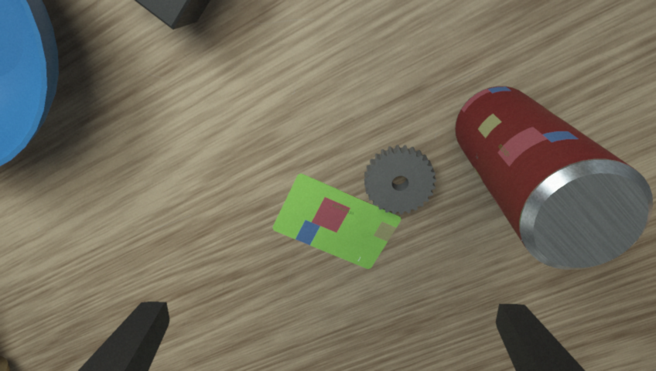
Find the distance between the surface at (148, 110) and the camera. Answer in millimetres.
308 millimeters
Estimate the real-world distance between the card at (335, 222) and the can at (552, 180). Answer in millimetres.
186 millimeters
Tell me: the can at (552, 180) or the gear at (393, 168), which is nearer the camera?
the can
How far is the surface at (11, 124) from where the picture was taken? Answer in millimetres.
291 millimeters
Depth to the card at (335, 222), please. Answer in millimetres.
340 millimeters
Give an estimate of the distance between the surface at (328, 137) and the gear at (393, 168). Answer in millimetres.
51 millimeters
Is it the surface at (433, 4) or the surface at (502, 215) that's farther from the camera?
the surface at (502, 215)
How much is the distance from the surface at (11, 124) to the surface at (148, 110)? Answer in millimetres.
85 millimeters
